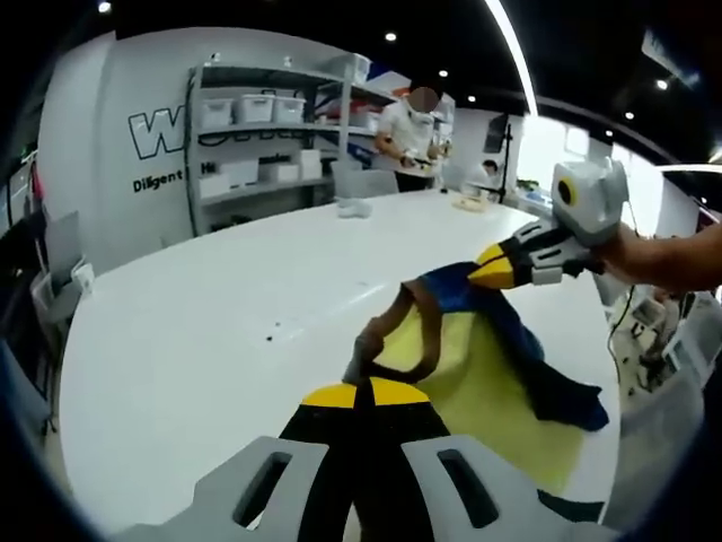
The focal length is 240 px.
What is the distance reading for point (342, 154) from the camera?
7.364 ft

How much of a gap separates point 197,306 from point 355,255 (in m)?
0.400

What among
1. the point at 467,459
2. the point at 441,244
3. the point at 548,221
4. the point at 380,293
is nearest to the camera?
the point at 467,459

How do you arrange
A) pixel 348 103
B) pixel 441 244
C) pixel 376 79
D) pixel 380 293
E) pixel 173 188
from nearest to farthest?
pixel 380 293
pixel 441 244
pixel 173 188
pixel 348 103
pixel 376 79

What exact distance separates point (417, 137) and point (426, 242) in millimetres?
1113

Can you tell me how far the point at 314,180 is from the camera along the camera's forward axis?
2184mm

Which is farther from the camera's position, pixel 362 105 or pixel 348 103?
pixel 362 105

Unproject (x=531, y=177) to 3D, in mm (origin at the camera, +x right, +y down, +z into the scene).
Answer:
(3538, -1969, 3911)

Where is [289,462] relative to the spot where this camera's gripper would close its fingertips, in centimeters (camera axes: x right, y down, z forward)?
(-1.8, 0.0, -7.8)

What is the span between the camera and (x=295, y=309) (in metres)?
0.409

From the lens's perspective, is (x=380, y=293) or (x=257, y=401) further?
(x=380, y=293)

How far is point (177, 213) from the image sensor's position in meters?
1.725

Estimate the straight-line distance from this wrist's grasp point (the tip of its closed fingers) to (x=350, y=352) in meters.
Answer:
0.219

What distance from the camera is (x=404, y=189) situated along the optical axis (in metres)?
1.691

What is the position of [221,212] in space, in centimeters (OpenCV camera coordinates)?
(-145.5, -58.4, 206.6)

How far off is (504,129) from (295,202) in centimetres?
237.3

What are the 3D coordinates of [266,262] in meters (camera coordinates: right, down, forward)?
(-0.243, -0.020, 0.556)

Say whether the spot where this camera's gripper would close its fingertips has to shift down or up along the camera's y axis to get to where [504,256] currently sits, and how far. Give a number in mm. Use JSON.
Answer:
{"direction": "up", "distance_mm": 64}

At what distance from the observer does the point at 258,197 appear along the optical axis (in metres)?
2.335

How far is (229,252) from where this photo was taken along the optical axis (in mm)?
595

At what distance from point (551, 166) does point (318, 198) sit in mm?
4679

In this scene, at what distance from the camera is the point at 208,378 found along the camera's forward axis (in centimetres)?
25.2

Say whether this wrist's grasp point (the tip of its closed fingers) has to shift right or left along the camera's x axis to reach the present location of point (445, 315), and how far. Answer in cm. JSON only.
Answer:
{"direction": "right", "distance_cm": 7.6}

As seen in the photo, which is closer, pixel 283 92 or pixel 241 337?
pixel 241 337

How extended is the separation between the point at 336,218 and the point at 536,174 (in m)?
5.066

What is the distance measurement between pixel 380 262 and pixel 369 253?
5.7 centimetres

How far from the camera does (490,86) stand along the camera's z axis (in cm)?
329.5
